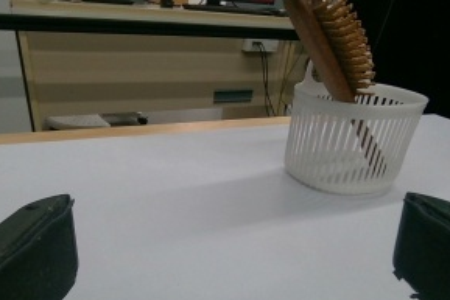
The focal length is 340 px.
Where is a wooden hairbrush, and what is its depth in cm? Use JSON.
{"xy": [324, 19], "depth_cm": 25.7}
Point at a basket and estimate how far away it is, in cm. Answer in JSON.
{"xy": [348, 137], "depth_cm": 31.1}
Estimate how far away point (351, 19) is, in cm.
26.8
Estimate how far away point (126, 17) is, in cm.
126.6
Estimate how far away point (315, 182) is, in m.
0.345
